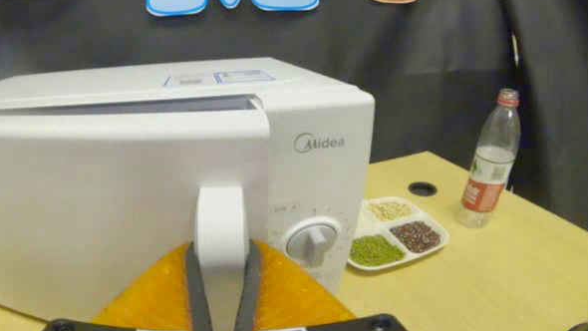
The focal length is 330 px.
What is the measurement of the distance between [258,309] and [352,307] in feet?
0.908

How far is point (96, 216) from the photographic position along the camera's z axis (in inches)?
5.86

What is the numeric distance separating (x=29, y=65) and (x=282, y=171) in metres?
0.537

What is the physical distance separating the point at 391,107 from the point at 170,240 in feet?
2.127

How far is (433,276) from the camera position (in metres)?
0.370

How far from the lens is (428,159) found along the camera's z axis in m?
0.706

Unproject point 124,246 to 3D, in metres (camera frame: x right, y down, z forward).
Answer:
(-0.094, 0.059, 0.162)

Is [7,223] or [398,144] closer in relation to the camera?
[7,223]

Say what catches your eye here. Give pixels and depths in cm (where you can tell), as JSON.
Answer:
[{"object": "tabletop", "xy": [519, 292]}, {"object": "microwave oven", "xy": [315, 133], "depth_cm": 19.6}, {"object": "door handle", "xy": [220, 222], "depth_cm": 13.6}]

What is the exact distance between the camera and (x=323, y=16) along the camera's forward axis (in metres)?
0.599

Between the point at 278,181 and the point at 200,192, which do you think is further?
the point at 278,181

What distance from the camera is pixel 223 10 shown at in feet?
1.699

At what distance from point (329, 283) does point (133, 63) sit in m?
0.508

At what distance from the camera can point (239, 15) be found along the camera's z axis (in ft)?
1.754

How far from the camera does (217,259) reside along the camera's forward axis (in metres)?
0.129

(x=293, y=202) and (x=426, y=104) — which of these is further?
(x=426, y=104)

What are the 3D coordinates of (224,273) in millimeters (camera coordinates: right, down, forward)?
(-27, 54, 129)

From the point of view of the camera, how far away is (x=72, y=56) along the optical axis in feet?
1.421
